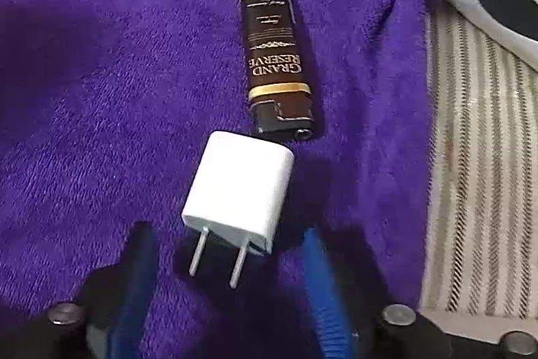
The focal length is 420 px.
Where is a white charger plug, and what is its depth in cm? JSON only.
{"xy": [240, 184], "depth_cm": 12.0}
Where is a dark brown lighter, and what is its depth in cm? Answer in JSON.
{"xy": [278, 95], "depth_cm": 15.5}
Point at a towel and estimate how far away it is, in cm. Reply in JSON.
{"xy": [57, 113], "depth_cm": 16.8}
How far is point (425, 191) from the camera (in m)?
0.11
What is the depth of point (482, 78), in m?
0.17
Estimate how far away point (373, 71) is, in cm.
15.7
